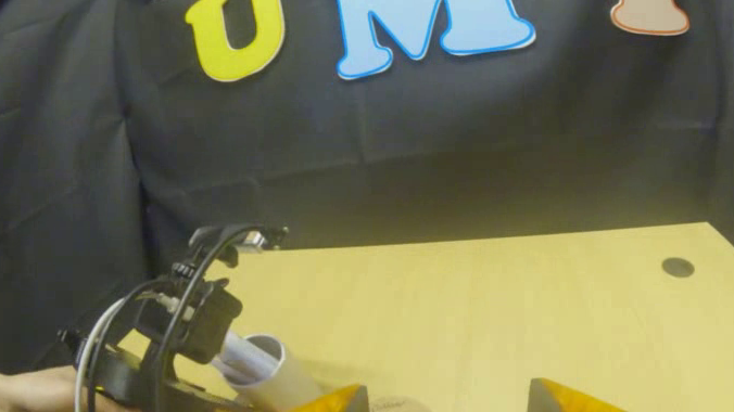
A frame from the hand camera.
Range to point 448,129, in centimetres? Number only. 55.9
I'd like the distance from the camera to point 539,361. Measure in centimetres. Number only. 30.6
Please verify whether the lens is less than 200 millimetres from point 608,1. no
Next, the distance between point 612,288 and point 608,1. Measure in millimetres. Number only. 489
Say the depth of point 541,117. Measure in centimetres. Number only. 47.9
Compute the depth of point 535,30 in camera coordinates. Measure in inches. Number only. 16.2
